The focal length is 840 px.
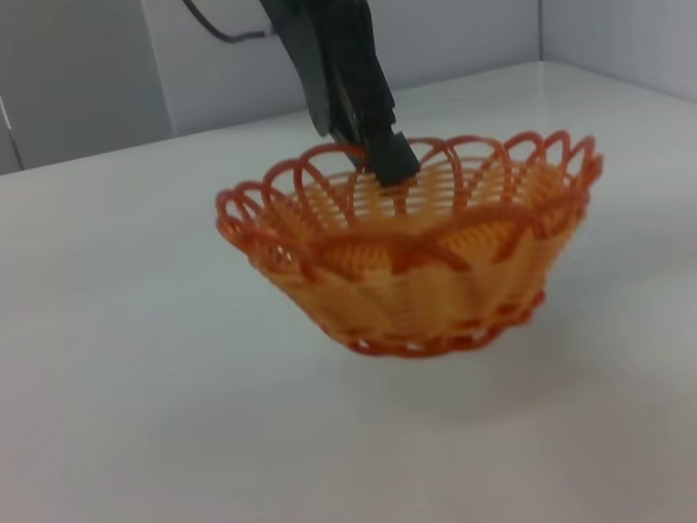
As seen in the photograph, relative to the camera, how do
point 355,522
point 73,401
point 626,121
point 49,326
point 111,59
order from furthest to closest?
point 111,59 > point 626,121 > point 49,326 > point 73,401 > point 355,522

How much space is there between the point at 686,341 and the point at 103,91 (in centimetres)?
82.9

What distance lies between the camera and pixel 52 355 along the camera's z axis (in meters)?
0.455

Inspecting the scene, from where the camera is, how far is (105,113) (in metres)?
1.048

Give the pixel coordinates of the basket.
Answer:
(416, 249)

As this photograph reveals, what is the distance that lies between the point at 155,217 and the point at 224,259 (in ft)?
0.370

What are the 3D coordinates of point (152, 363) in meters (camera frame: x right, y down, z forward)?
(-0.100, 0.052, 0.433)

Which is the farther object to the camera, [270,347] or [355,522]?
[270,347]

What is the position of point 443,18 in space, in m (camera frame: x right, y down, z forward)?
(0.094, -0.241, 0.848)

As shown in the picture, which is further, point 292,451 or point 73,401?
point 73,401

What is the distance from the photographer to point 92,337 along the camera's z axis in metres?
0.469

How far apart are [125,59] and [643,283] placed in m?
0.769

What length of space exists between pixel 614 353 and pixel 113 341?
261 millimetres

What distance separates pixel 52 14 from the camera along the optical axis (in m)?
0.989

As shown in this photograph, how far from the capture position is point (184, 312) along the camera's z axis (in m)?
0.481

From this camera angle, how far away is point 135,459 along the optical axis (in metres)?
0.361

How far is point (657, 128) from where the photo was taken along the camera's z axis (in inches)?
25.73

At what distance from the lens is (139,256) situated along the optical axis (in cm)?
56.6
